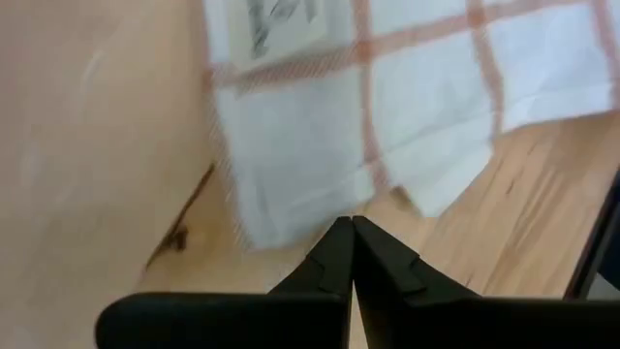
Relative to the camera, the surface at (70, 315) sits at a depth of 0.092 m.
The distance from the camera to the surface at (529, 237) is 0.168 m.
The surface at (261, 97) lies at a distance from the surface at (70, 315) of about 0.087 m.
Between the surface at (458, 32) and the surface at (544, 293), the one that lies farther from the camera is the surface at (544, 293).
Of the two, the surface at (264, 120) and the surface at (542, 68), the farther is the surface at (542, 68).
